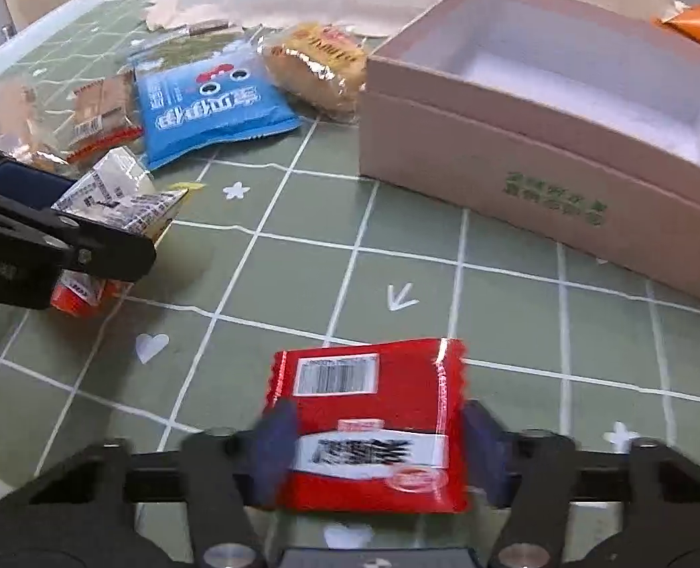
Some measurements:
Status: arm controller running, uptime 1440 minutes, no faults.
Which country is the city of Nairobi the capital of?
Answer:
Kenya
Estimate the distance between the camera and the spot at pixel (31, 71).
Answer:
39.8 cm
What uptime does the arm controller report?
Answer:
1440 minutes
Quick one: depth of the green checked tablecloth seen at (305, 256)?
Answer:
22.4 cm
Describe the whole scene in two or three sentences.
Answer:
Several wrapped snacks and an open pink box sit on a green tablecloth with a white grid and small white shapes. Dark gripper fingers reach in from the bottom edge around a red packet. Another dark gripper at the left is near a crumpled wrapper.
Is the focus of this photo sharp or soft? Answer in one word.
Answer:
Soft
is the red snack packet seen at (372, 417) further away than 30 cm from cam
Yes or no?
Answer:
no
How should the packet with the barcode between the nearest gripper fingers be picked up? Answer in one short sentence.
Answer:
Close the fingers gently on its sides so the contents aren't crushed.
